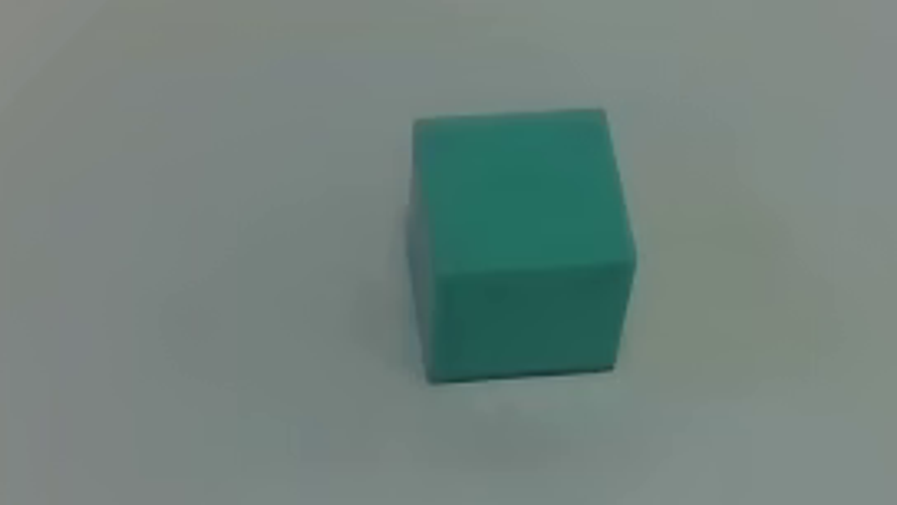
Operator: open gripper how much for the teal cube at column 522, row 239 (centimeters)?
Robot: 4.0
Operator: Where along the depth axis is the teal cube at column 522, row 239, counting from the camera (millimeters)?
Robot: 343
